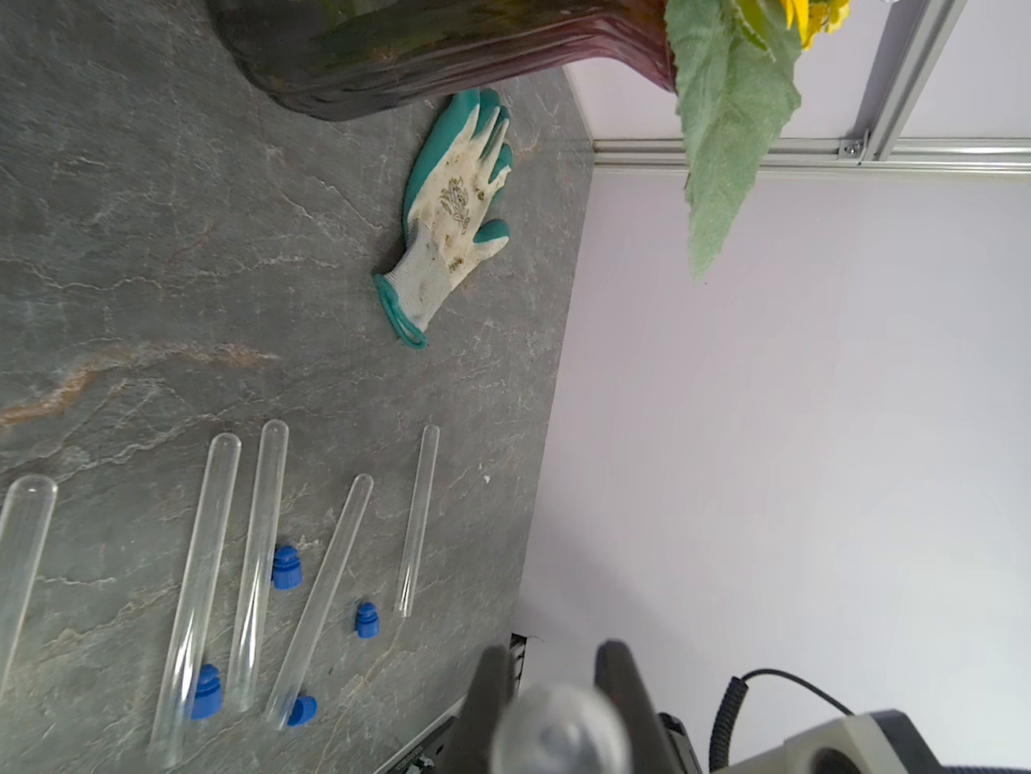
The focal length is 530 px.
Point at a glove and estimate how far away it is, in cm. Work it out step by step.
Location: (458, 174)
Opposite edges: (410, 346), (498, 97)
Span in pixels = √((498 - 410)² + (346 - 97)²) = 264 px
True span ≈ 20.9 cm
Depth = focal length × true span / span in pixels = 530 × 20.9 / 264 = 42.0 cm
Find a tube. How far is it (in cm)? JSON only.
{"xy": [186, 643], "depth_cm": 26.3}
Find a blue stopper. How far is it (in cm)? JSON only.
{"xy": [207, 688], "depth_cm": 26.8}
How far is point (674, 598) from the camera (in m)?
0.73
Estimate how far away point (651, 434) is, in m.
0.76
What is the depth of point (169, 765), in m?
0.27
